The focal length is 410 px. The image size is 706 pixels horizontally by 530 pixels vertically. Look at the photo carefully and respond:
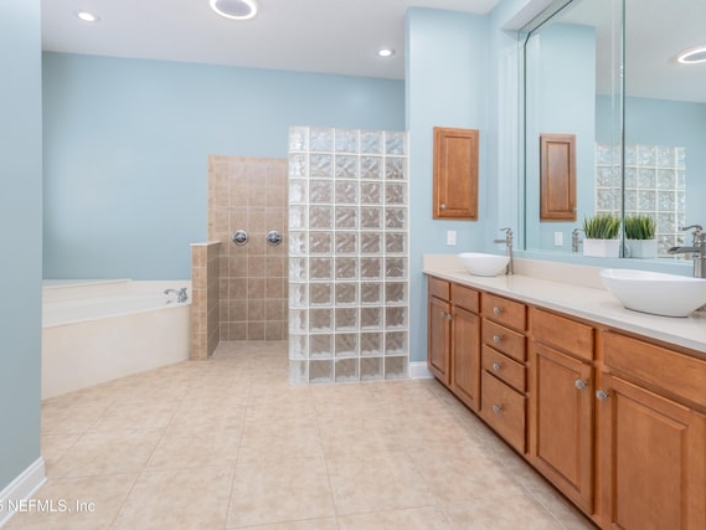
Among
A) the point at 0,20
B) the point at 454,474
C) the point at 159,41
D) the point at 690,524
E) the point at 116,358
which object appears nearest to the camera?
the point at 690,524

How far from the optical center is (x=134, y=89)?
400cm

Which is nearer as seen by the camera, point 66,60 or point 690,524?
point 690,524

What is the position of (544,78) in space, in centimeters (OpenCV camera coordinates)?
(127, -123, 269)

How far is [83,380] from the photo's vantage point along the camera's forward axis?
286 cm

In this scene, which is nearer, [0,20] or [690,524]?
[690,524]

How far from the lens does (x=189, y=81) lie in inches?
161

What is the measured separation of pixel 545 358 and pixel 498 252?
4.87 ft

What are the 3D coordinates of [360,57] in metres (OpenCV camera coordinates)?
(0.07, -1.99, 3.90)

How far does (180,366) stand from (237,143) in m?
2.27

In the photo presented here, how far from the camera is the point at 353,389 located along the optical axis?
2890 mm

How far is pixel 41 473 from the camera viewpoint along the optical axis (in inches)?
67.9

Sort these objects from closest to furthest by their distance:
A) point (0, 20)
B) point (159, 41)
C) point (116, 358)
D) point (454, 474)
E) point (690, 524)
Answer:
point (690, 524) < point (0, 20) < point (454, 474) < point (116, 358) < point (159, 41)

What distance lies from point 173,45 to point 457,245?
3.10 metres

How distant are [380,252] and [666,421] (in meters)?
2.12

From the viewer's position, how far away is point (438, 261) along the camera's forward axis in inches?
121

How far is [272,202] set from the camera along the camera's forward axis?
4254mm

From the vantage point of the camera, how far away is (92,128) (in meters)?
3.95

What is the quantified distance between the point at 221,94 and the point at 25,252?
3.05 meters

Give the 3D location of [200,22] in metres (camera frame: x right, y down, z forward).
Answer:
(-1.23, -1.96, 3.30)

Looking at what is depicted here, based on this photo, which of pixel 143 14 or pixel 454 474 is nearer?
pixel 454 474

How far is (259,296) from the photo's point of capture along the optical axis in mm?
4286

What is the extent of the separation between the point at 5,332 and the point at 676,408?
2.15 metres
